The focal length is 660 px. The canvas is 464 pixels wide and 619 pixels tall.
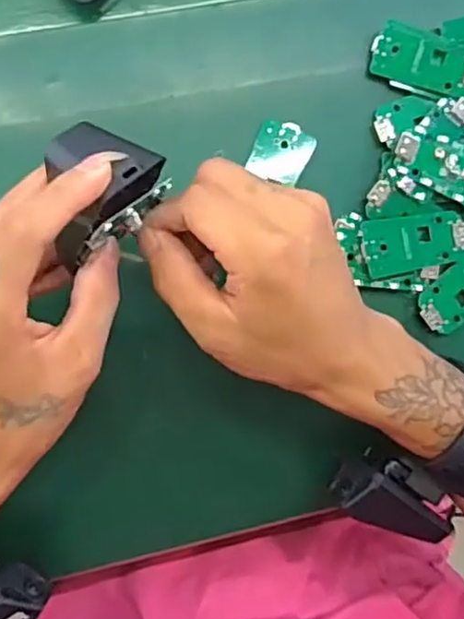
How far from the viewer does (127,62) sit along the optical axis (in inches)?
14.03

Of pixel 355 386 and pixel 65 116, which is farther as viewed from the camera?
pixel 65 116

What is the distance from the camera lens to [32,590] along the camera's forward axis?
1.086ft

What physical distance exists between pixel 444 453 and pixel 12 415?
20.2cm

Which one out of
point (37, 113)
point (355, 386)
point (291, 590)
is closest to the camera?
point (355, 386)

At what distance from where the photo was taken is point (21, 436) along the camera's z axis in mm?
281

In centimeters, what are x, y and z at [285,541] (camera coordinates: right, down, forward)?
(3.5, 14.9, 44.7)

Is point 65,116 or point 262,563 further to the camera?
point 262,563

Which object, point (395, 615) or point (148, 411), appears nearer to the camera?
point (148, 411)

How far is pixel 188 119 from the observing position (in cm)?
36.3

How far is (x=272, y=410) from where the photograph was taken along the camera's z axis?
382 millimetres

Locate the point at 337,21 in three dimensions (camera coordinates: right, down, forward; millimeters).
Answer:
(62, -171, 376)

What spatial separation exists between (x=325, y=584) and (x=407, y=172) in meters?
0.27

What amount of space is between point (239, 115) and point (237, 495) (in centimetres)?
21.8

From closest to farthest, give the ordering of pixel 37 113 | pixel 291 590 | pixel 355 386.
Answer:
pixel 355 386, pixel 37 113, pixel 291 590

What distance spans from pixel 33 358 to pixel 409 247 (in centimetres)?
21.6

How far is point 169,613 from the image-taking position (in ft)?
1.39

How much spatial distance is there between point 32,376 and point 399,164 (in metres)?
0.23

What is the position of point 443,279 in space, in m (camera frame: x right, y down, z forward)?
(0.123, -0.018, 0.384)

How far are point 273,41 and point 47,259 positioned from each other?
0.18 m

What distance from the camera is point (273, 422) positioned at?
383 mm

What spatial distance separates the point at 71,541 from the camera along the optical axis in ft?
1.21

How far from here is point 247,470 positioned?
0.39 meters
